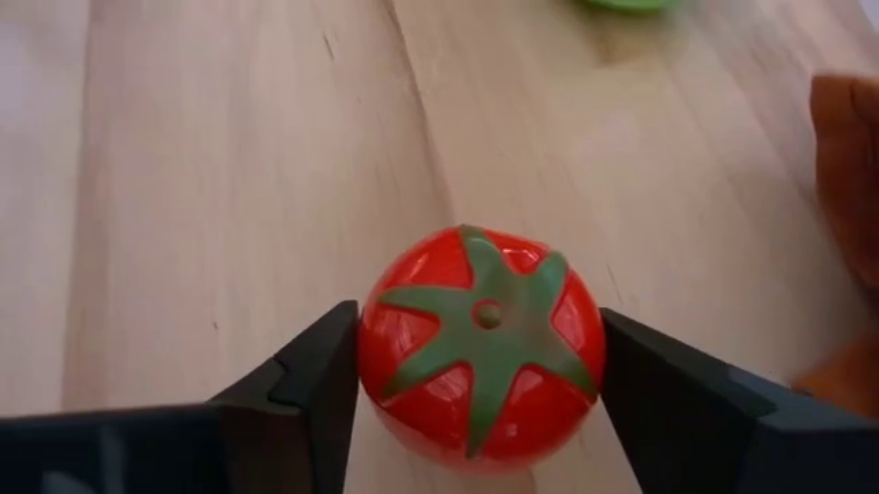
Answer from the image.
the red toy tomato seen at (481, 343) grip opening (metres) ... 0.05
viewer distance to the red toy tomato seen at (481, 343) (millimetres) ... 84
